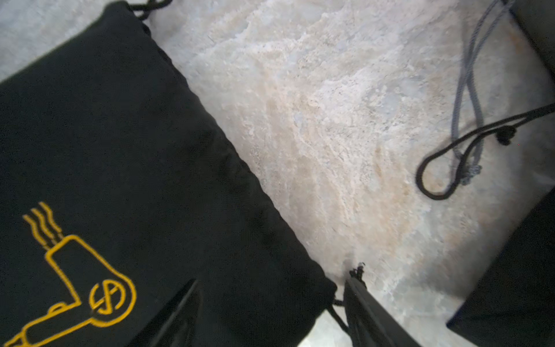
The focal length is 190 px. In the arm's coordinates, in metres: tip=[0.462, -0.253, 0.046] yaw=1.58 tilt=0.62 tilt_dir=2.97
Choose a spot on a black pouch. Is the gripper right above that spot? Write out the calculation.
Black pouch: at (120, 150)
Where the gripper would land: (268, 268)
Error right in the image ≈ -0.087 m
Error up in the image ≈ 0.068 m
Image right, in the arm's axes = (cos(yaw), sin(yaw)) = (cos(1.58), sin(1.58)) = (-0.009, 1.000)
Image up, in the arm's axes = (-sin(yaw), cos(yaw)) = (-1.000, -0.009)
Move = error right * image right + error up * image up = -0.087 * (-0.009, 1.000) + 0.068 * (-1.000, -0.009) = (-0.067, -0.088) m
Goal = tip + move = (0.462, -0.253) + (-0.067, -0.088) = (0.395, -0.341) m
Distance to move = sqrt((-0.067)^2 + (-0.088)^2) = 0.111 m
Lined up (within 0.02 m)? 0.111 >= 0.02, so no
